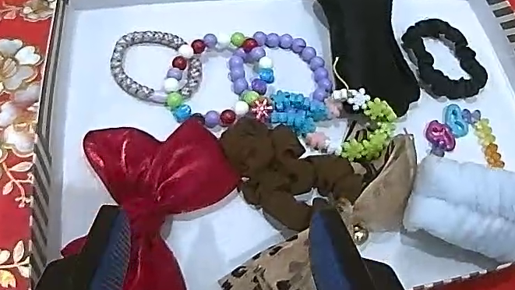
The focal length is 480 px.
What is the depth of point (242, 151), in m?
0.26
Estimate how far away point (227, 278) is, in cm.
23.2
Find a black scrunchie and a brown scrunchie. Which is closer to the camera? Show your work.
Black scrunchie: at (441, 85), depth ≈ 29.9 cm
Brown scrunchie: at (268, 162), depth ≈ 24.9 cm
Depths: 24.9 < 29.9
Closer: brown scrunchie
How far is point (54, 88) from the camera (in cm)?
27.8
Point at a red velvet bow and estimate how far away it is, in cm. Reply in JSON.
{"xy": [155, 180], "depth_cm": 24.6}
